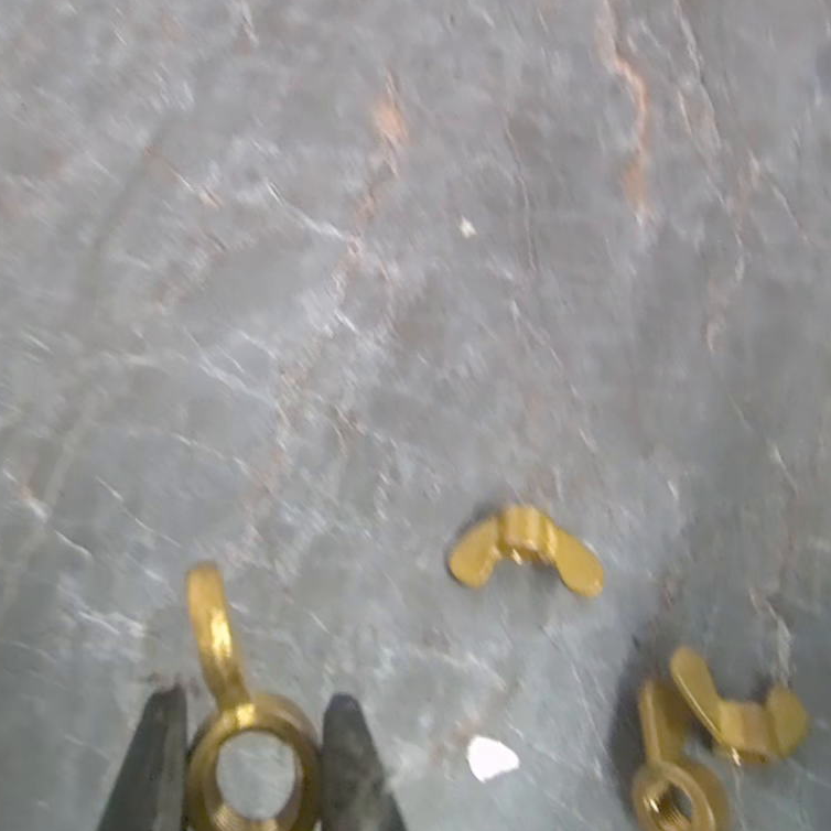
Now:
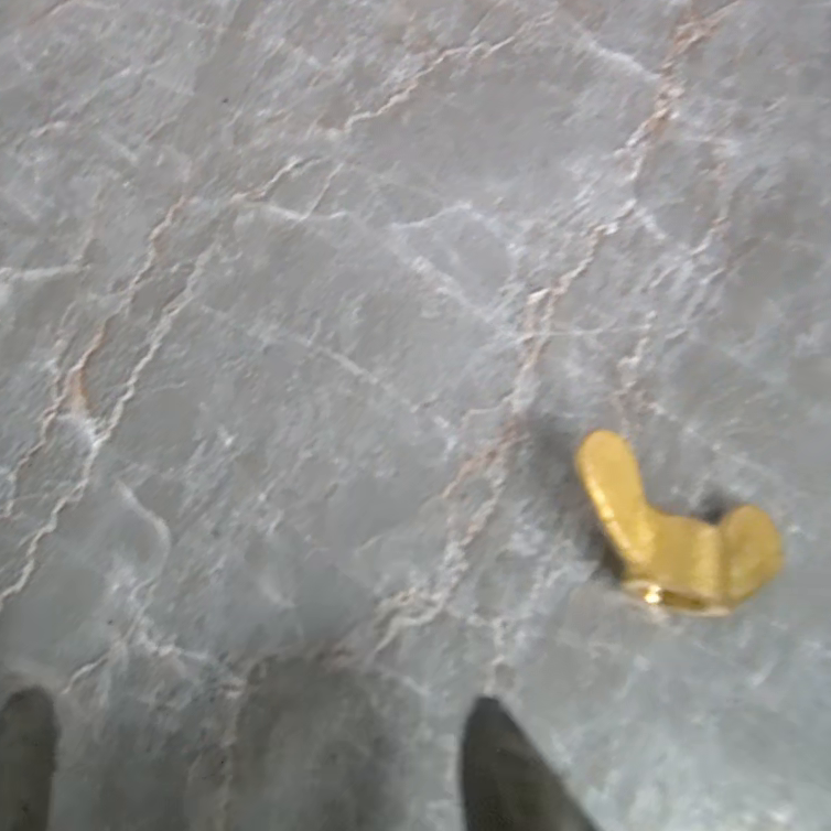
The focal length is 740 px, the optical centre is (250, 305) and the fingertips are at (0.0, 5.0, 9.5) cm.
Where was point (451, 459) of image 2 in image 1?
[246, 480]
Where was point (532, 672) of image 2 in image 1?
[301, 586]
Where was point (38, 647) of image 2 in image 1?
[23, 631]
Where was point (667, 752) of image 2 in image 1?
[375, 610]
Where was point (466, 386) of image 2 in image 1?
[251, 438]
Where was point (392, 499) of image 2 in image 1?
[215, 509]
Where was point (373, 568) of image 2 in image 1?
[207, 548]
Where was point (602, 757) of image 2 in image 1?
[340, 620]
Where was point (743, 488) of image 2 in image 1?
[409, 462]
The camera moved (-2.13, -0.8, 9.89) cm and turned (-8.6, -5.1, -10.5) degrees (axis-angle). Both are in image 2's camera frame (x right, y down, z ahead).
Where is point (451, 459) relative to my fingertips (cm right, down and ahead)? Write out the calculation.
Match in image 1: (246, 480)
Lens distortion: small
Without the rotation = (246, 480) rotated by (8.6, 5.1, 10.5) degrees = (290, 369)
Shift in x = 290 - 451 = -161 px
Pixels from centre = 290 - 250 = 40 px
Depth = (focal length * move right - pixels from centre * move ahead) / shift = (740 * (-2.13) - 40 * 9.89) / (-161) = (-1576.2 - 395.6) / (-161) = -1971.8 / (-161) = 12.2 cm
Right of the camera: about 3.3 cm
Down from the camera: about 2.4 cm
From the fingertips = (right, down, depth) - fingertips = (3.3, 2.4, 12.2) - (0.0, 5.0, 9.5) = (3.3, -2.6, 2.7) cm
Would closing now pinch that exact spot? no
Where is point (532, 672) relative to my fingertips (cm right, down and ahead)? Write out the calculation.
Match in image 1: (301, 586)
Lens distortion: small
Without the rotation = (301, 586) rotated by (8.6, 5.1, 10.5) degrees = (323, 477)
Shift in x = 323 - 532 = -209 px
Pixels from centre = 323 - 250 = 73 px
Depth = (focal length * move right - pixels from centre * move ahead) / shift = (740 * (-2.13) - 73 * 9.89) / (-209) = (-1576.2 - 721.97) / (-209) = -2298.17 / (-209) = 11.0 cm
Right of the camera: about 4.2 cm
Down from the camera: about 5.1 cm
From the fingertips = (right, down, depth) - fingertips = (4.2, 5.1, 11.0) - (0.0, 5.0, 9.5) = (4.2, 0.1, 1.5) cm
Would closing now pinch that exact spot? maybe
